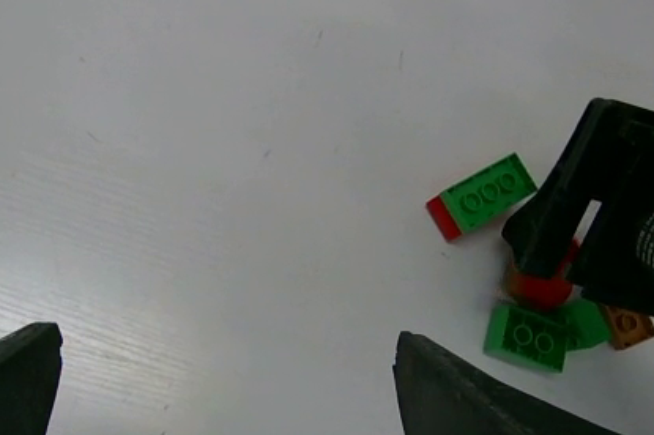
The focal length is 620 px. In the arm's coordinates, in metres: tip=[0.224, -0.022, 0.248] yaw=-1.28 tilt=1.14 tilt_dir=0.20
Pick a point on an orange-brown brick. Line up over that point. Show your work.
Orange-brown brick: pixel (632, 330)
Spot straight below the gripper: (165, 395)
Error right in the picture ≈ 0.325 m
Error up in the picture ≈ 0.048 m
Picture right, in the arm's axes = (cos(yaw), sin(yaw)) = (cos(-1.28), sin(-1.28)) = (0.287, -0.958)
Picture up, in the arm's axes = (-sin(yaw), cos(yaw)) = (0.958, 0.287)
Move = error right × picture right + error up × picture up = 0.325 × (0.287, -0.958) + 0.048 × (0.958, 0.287) = (0.139, -0.298) m
Target = tip + move = (0.224, -0.022) + (0.139, -0.298) = (0.363, -0.320) m
Length of the move = √(0.139² + (-0.298)²) = 0.329 m
Already lined up (within 0.02 m)? 0.329 ≥ 0.02, so no
